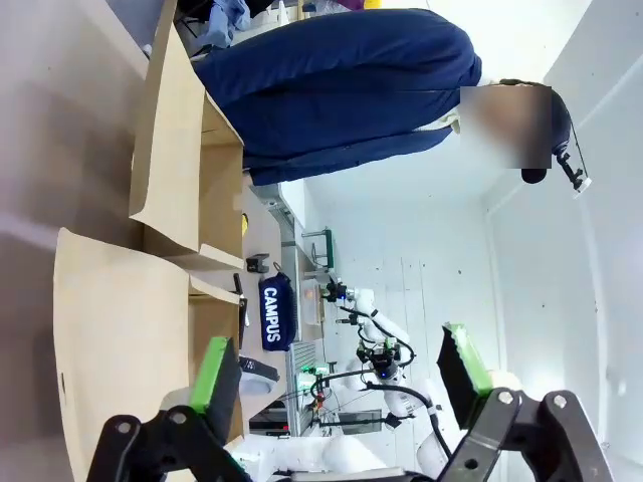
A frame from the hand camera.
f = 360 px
Query: Of point (x=608, y=377) and point (x=538, y=213), which lies nearer to the camera?
Result: point (x=608, y=377)
Query: Can you measure point (x=405, y=224) to point (x=538, y=213)?
Result: 1.52 m
Query: When you look at this photo, can you tell me which of the two, point (x=322, y=438) or point (x=149, y=460), is positioned farther away from the camera that took it?
Result: point (x=322, y=438)
Query: Depth estimate for point (x=404, y=178), please.
Result: 3.71 m
Query: quick check: point (x=405, y=224) or point (x=313, y=432) closer to cam?
Result: point (x=313, y=432)
Query: In the actual world, point (x=608, y=377) is how far from point (x=404, y=178)?
Result: 2.74 m
Query: Roughly how far is point (x=313, y=432) from point (x=149, y=460) in the actual scene?
Result: 2.43 m
